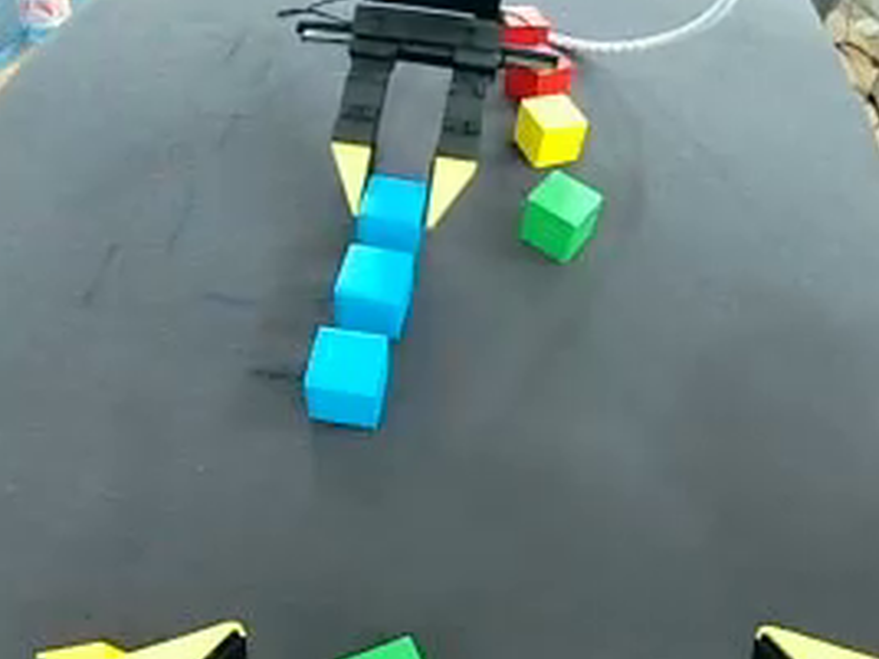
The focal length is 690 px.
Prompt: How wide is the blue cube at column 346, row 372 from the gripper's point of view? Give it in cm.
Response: 3.3 cm

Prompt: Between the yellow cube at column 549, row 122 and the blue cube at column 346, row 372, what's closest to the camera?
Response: the blue cube

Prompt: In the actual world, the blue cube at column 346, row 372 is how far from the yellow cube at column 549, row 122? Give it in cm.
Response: 19.8 cm

